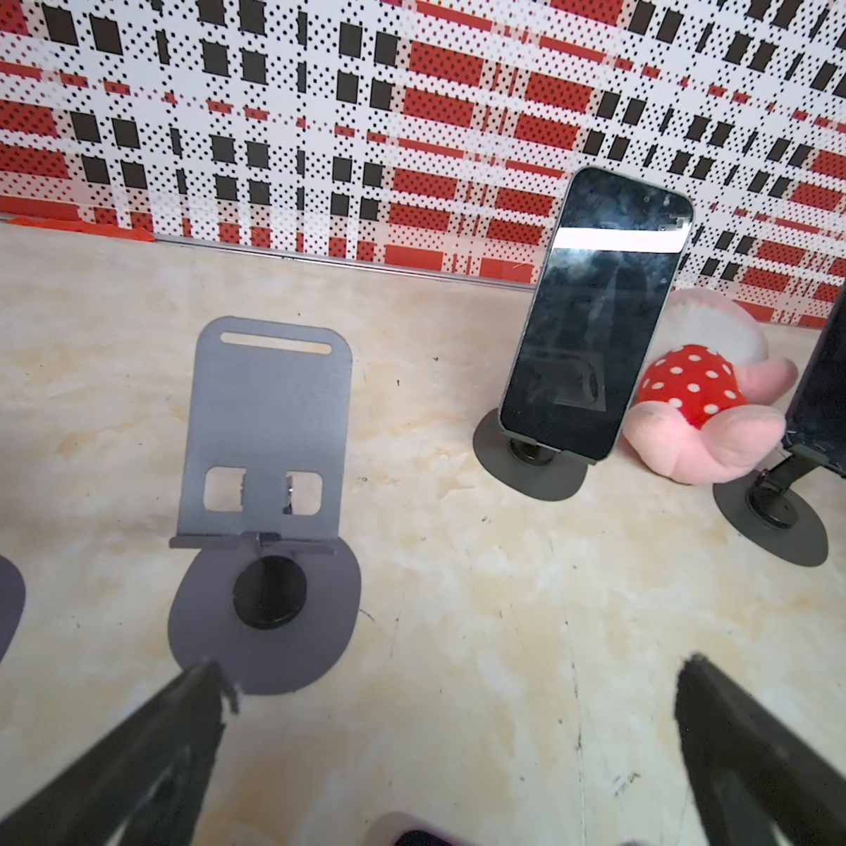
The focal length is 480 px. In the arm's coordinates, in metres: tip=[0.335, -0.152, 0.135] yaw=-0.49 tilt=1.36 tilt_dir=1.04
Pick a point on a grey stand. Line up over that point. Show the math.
Grey stand: pixel (267, 597)
Spot straight below the gripper: below the picture
Error right in the picture ≈ -0.060 m
Error up in the picture ≈ 0.083 m
Picture right, in the arm's axes = (cos(yaw), sin(yaw)) = (cos(-0.49), sin(-0.49)) = (0.882, -0.471)
Picture up, in the arm's axes = (-sin(yaw), cos(yaw)) = (0.471, 0.882)
Move = error right × picture right + error up × picture up = -0.060 × (0.882, -0.471) + 0.083 × (0.471, 0.882) = (-0.014, 0.101) m
Target = tip + move = (0.335, -0.152) + (-0.014, 0.101) = (0.321, -0.051) m
Length of the move = √((-0.014)² + 0.101²) = 0.102 m
Lined up before the move (within 0.02 m)? 0.102 ≥ 0.02, so no
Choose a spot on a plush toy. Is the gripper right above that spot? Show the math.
Plush toy: pixel (704, 427)
Spot straight below the gripper: below the picture
Error right in the picture ≈ 0.189 m
Error up in the picture ≈ 0.200 m
Picture right, in the arm's axes = (cos(yaw), sin(yaw)) = (cos(-0.49), sin(-0.49)) = (0.882, -0.471)
Picture up, in the arm's axes = (-sin(yaw), cos(yaw)) = (0.471, 0.882)
Move = error right × picture right + error up × picture up = 0.189 × (0.882, -0.471) + 0.200 × (0.471, 0.882) = (0.261, 0.087) m
Target = tip + move = (0.335, -0.152) + (0.261, 0.087) = (0.596, -0.065) m
Length of the move = √(0.261² + 0.087²) = 0.275 m
Lined up (within 0.02 m)? 0.275 ≥ 0.02, so no
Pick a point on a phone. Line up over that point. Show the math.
Phone: pixel (620, 239)
Spot straight below the gripper: below the picture
Error right in the picture ≈ 0.093 m
Error up in the picture ≈ 0.221 m
Picture right, in the arm's axes = (cos(yaw), sin(yaw)) = (cos(-0.49), sin(-0.49)) = (0.882, -0.471)
Picture up, in the arm's axes = (-sin(yaw), cos(yaw)) = (0.471, 0.882)
Move = error right × picture right + error up × picture up = 0.093 × (0.882, -0.471) + 0.221 × (0.471, 0.882) = (0.186, 0.151) m
Target = tip + move = (0.335, -0.152) + (0.186, 0.151) = (0.521, -0.001) m
Length of the move = √(0.186² + 0.151²) = 0.240 m
Lined up before the move (within 0.02 m)? 0.240 ≥ 0.02, so no
